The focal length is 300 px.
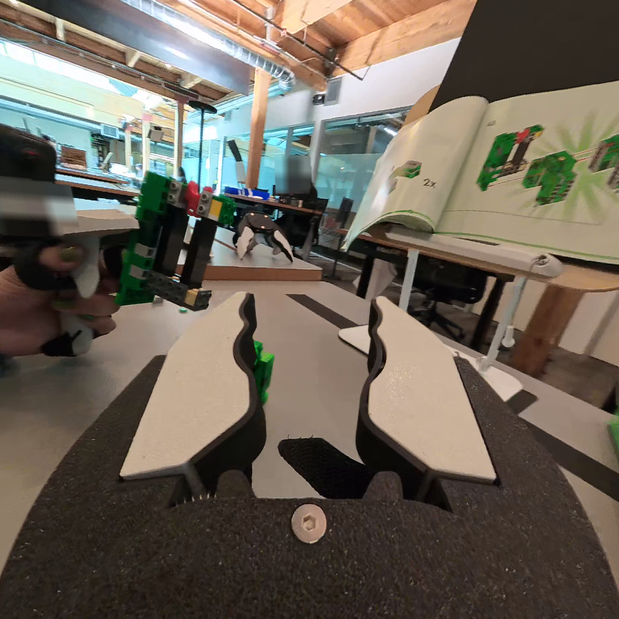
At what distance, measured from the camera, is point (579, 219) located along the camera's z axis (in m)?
0.281

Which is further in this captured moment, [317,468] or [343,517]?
[317,468]

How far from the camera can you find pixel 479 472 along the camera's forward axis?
0.060 metres

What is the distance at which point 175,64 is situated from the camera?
4.212 m

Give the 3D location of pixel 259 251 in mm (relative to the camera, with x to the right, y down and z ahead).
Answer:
(-148, -169, 882)

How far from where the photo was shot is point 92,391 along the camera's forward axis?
245 millimetres

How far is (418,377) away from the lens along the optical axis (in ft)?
0.271

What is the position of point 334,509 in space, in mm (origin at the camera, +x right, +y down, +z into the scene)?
(4, 35, 50)

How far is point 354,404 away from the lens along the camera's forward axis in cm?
29.2

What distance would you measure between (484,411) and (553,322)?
96.83 inches

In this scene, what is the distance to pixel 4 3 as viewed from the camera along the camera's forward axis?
458.6cm

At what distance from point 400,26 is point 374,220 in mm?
5338

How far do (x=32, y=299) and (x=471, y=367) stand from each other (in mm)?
295

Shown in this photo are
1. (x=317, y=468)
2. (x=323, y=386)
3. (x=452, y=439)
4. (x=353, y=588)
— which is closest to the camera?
(x=353, y=588)

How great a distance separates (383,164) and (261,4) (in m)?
5.541

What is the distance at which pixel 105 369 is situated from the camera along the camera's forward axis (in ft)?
0.907

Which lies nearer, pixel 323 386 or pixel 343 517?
pixel 343 517

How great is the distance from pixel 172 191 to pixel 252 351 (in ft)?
0.505

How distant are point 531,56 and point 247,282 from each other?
546 millimetres

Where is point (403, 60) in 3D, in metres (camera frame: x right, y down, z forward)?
(1.281, -3.375, 4.130)

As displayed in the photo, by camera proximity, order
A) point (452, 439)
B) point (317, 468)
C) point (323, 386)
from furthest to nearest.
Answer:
1. point (323, 386)
2. point (317, 468)
3. point (452, 439)

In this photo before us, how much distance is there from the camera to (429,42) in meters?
3.779

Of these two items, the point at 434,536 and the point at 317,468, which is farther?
the point at 317,468
